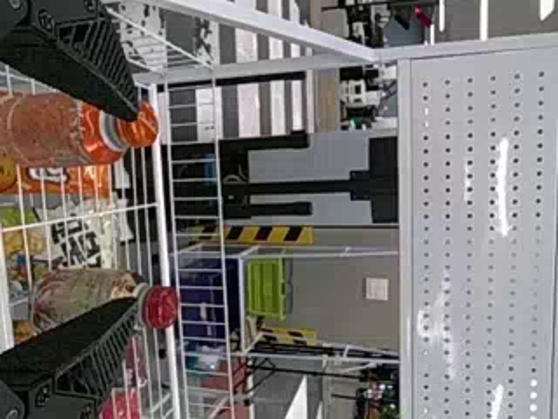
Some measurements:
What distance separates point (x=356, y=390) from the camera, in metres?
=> 5.202 metres
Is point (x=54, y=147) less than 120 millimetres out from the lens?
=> No
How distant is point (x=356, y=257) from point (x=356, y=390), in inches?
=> 150.8 inches
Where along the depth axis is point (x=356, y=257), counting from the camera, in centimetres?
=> 215.3 centimetres
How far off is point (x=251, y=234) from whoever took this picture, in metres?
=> 2.275 metres
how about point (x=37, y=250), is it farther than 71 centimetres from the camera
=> No
